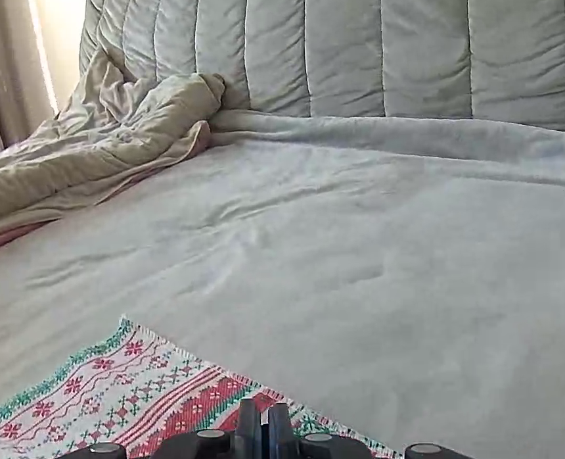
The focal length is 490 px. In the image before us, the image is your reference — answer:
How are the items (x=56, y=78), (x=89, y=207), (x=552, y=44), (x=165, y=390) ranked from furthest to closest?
(x=56, y=78) → (x=89, y=207) → (x=552, y=44) → (x=165, y=390)

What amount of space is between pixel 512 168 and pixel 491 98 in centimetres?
10.4

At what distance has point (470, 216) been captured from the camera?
18.50 inches

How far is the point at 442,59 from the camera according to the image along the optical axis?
627 mm

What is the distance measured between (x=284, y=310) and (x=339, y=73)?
0.495m

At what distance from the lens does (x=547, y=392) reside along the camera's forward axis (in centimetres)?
24.2

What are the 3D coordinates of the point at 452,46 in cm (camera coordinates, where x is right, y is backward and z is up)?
(23.1, -61.1, 25.6)

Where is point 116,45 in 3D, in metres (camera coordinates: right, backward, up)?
(-0.399, -1.101, 0.466)

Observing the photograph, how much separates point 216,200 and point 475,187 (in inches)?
12.49

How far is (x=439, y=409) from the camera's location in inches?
9.74

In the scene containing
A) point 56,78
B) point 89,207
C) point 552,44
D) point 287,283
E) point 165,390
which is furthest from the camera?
point 56,78

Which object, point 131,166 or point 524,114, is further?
point 131,166

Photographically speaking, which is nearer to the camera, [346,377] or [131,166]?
[346,377]

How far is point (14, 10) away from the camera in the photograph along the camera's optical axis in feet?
5.594

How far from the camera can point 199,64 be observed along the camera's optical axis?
92.6 cm

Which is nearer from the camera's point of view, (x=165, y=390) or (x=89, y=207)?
(x=165, y=390)

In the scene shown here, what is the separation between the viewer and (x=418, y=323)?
324 millimetres

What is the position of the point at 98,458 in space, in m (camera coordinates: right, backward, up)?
(-0.037, -0.084, -0.045)

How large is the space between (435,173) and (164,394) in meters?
0.433

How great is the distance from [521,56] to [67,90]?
156.9 centimetres

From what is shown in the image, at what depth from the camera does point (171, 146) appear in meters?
0.814

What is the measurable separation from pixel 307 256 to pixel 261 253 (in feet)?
0.148

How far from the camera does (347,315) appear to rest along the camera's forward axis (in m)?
0.344
